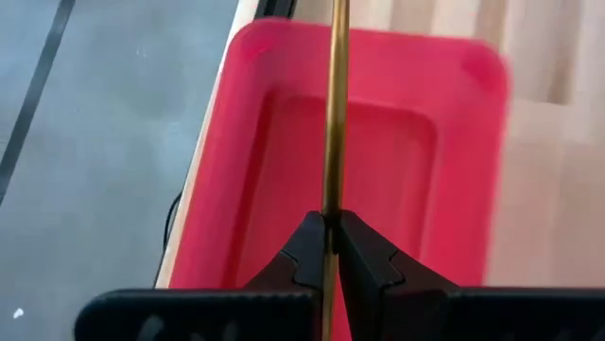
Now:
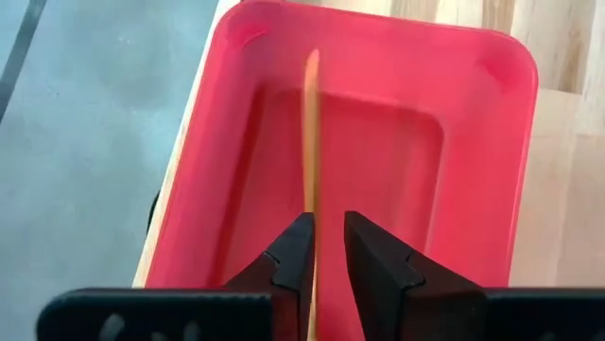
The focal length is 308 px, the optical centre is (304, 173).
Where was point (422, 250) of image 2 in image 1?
[423, 250]
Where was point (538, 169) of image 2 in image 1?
[530, 174]
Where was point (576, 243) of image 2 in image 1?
[567, 243]
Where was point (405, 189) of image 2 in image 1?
[406, 195]
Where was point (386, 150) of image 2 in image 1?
[388, 159]
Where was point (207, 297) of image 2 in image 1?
on the gripper
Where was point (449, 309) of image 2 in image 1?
on the gripper
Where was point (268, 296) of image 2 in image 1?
on the gripper
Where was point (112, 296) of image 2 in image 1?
on the gripper
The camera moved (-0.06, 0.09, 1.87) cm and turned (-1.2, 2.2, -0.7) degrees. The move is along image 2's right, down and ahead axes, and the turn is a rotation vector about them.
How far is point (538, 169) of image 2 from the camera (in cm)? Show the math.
Match in image 1: (530, 174)
Lens distortion: small
Without the rotation = (530, 174) rotated by (1.2, -2.2, 0.7) degrees = (512, 170)
Parallax in x = 512 - 538 = -26 px
Pixels from centre = 512 - 304 = 208 px
Depth = (focal length * move right - pixels from centre * move ahead) / parallax = (308 * (-0.06) - 208 * 1.87) / (-26) = (-18.48 - 388.96) / (-26) = -407.44 / (-26) = 15.7 cm
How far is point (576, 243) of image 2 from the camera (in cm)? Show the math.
Match in image 1: (567, 243)
Lens distortion: small
Without the rotation = (567, 243) rotated by (1.2, -2.2, 0.7) degrees = (545, 237)
Parallax in x = 545 - 576 = -31 px
Pixels from centre = 545 - 304 = 241 px
Depth = (focal length * move right - pixels from centre * move ahead) / parallax = (308 * (-0.06) - 241 * 1.87) / (-31) = (-18.48 - 450.67) / (-31) = -469.15 / (-31) = 15.1 cm
